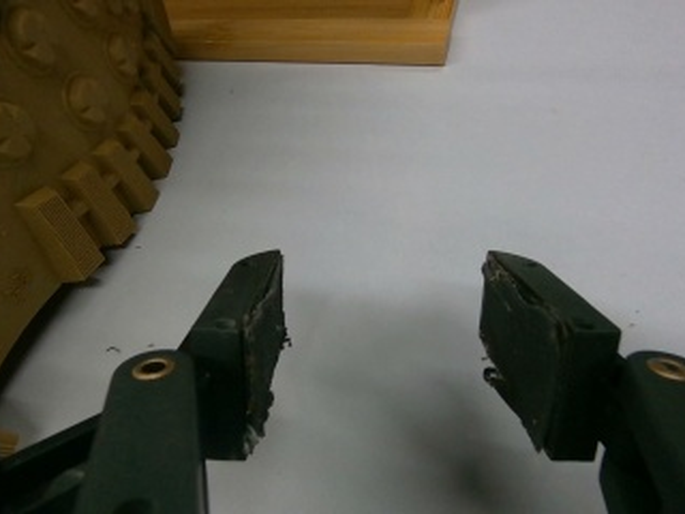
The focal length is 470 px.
Along the camera's viewing axis, pixel (467, 163) is 16.6 cm out.
The 3D distance between pixel (48, 373) and pixel (114, 425) comes to 10.5 cm.
The depth of pixel (114, 425) is 5.7 cm.
In the comparison between pixel (138, 260) and pixel (210, 65), the closer to the camera is pixel (138, 260).
From the lens, pixel (48, 373) is about 14.0 cm away.
The photo places pixel (632, 153) at a depth of 15.8 cm.
The photo places pixel (148, 249) at a depth of 16.4 cm.
